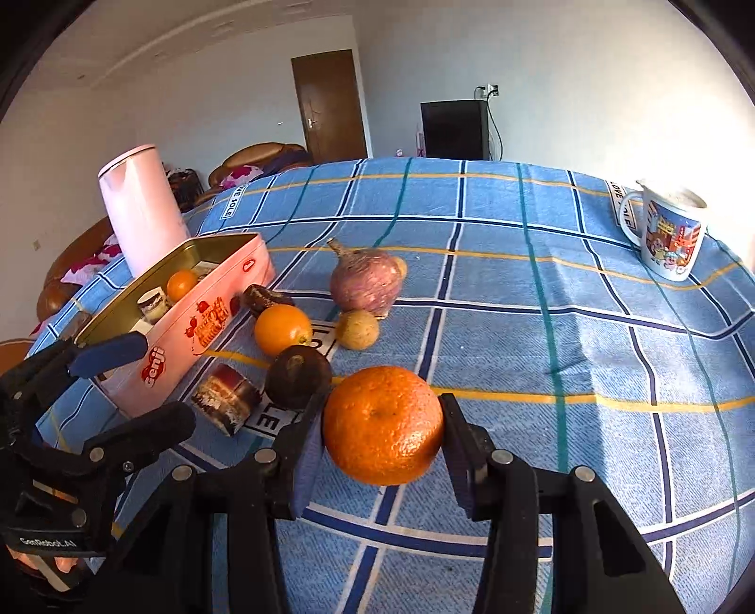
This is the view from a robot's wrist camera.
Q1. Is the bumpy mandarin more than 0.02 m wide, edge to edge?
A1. Yes

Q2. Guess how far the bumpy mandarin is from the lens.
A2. The camera is 0.091 m from the bumpy mandarin.

